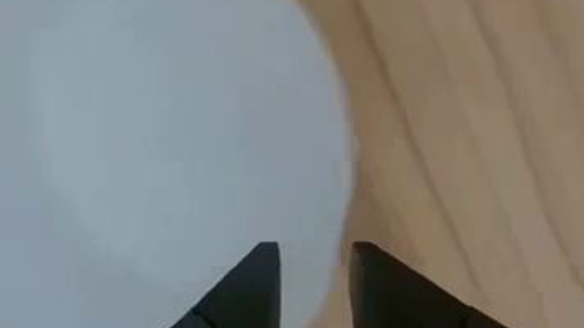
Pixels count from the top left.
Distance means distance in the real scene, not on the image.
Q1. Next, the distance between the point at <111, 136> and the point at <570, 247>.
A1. A string stretched from the point at <111, 136> to the point at <570, 247> would measure 7.4 inches.

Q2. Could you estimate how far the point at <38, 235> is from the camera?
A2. The point at <38, 235> lies at roughly 7.9 inches from the camera.

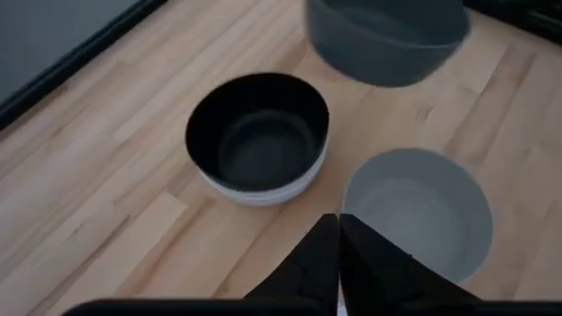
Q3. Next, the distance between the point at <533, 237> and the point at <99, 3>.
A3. A string stretched from the point at <533, 237> to the point at <99, 3> would measure 29.4 inches.

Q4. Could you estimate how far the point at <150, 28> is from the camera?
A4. The point at <150, 28> lies at roughly 23.7 inches from the camera.

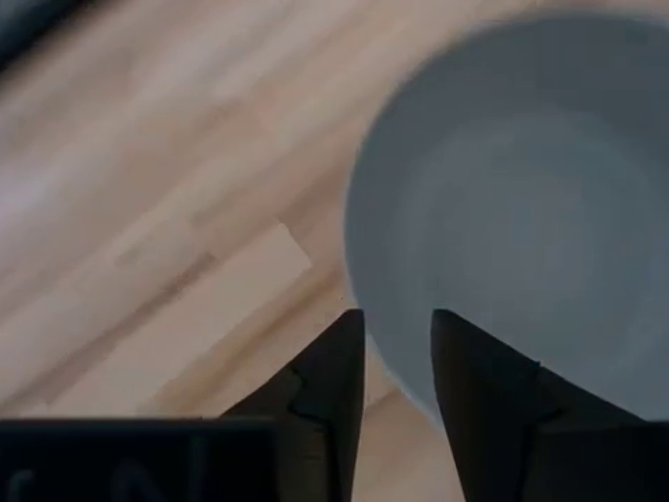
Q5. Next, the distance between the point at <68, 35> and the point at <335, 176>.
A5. A string stretched from the point at <68, 35> to the point at <335, 176> would measure 10.2 inches.

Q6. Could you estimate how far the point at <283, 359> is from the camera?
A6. The point at <283, 359> lies at roughly 11.6 inches from the camera.

